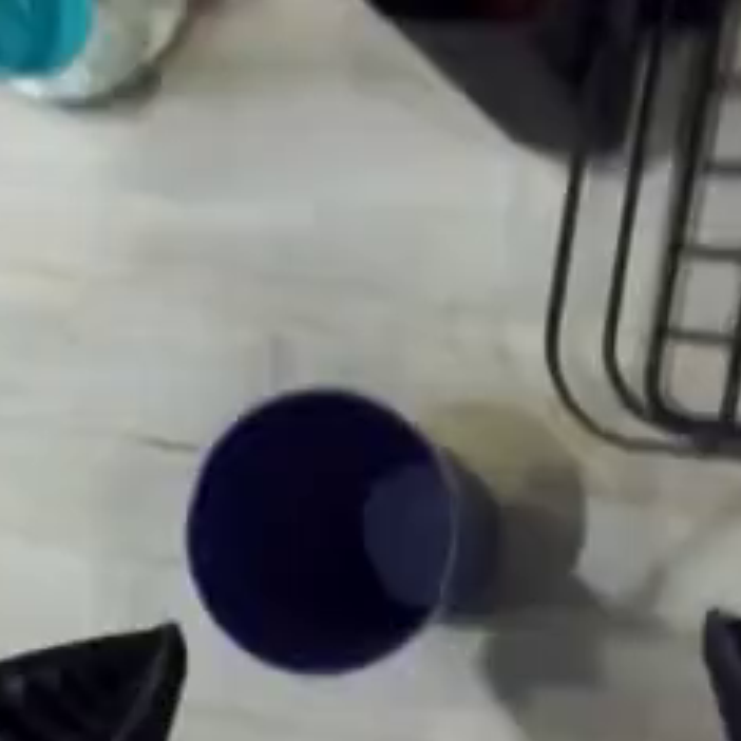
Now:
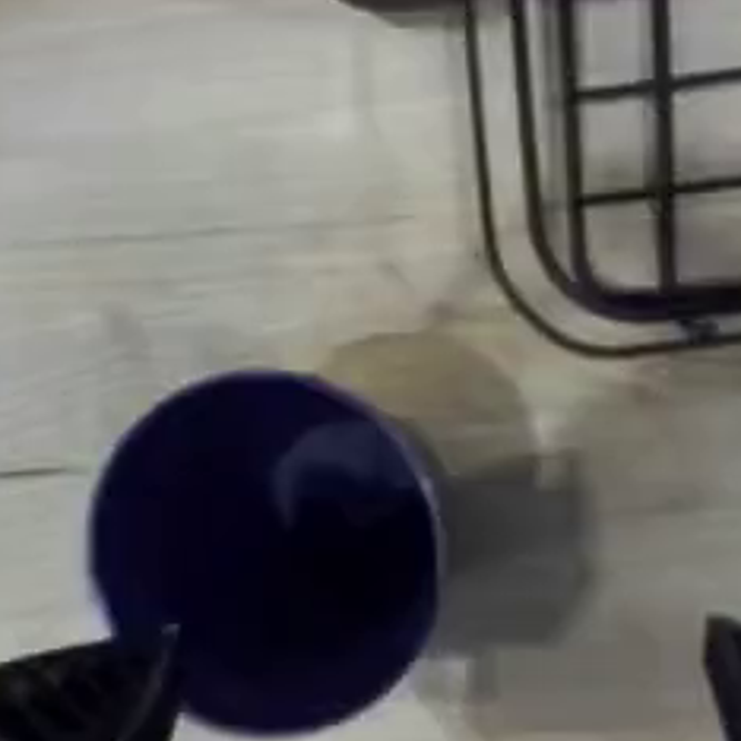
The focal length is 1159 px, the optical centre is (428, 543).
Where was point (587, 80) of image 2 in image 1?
[697, 239]
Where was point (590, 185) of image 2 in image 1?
[678, 323]
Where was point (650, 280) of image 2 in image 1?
[712, 411]
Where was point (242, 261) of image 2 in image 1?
[386, 319]
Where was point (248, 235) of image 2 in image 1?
[397, 301]
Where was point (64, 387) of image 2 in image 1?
[224, 387]
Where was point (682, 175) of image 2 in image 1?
out of view
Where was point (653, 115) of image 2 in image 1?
out of view
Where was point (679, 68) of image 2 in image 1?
out of view
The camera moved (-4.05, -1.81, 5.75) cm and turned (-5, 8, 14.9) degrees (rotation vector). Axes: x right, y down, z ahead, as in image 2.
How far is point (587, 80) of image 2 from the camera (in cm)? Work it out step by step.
In image 1: (697, 239)
Lens distortion: small
With the camera's turn undone = (697, 239) rotated by (5, -8, -14.9) degrees = (437, 96)
Shift in x = 437 − 587 = -150 px
Pixels from centre = 437 − 428 = 9 px
Depth = (focal length × move right − pixels from centre × move ahead) / shift = (1159 × (-4.05) − 9 × 5.75) / (-150) = (-4693.95 − 51.75) / (-150) = -4745.7 / (-150) = 31.6 cm
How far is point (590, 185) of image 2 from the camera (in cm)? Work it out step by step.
In image 1: (678, 323)
Lens distortion: small
With the camera's turn undone = (678, 323) rotated by (5, -8, -14.9) degrees = (440, 185)
Shift in x = 440 − 590 = -150 px
Pixels from centre = 440 − 428 = 12 px
Depth = (focal length × move right − pixels from centre × move ahead) / shift = (1159 × (-4.05) − 12 × 5.75) / (-150) = (-4693.95 − 69) / (-150) = -4762.95 / (-150) = 31.8 cm
